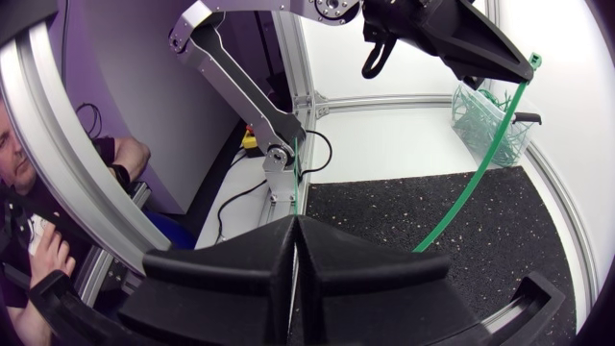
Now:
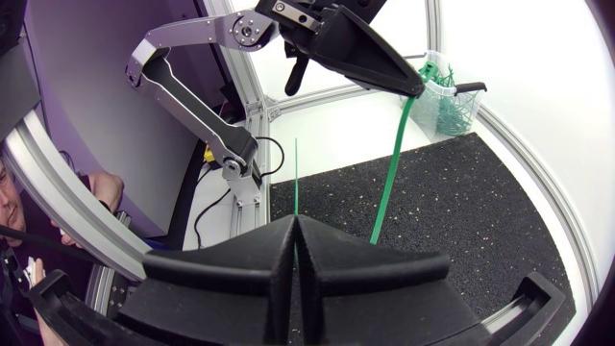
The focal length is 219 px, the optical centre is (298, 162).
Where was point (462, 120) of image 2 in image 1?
[512, 151]
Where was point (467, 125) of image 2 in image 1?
[515, 157]
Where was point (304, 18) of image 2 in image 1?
out of view
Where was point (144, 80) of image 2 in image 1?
[191, 45]
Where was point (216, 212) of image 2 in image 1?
[245, 203]
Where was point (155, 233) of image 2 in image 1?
[173, 210]
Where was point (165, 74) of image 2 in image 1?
[214, 46]
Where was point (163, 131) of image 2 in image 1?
[202, 111]
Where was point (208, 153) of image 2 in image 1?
[248, 139]
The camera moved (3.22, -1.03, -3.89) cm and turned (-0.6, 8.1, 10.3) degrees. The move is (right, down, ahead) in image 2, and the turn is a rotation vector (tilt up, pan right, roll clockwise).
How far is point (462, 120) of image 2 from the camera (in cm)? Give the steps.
Match in image 1: (512, 151)
Lens distortion: too large to triangulate
Depth by eye ≈ 44.4 cm
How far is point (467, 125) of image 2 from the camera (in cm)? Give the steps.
Match in image 1: (515, 157)
Lens distortion: too large to triangulate
Depth by eye ≈ 45.5 cm
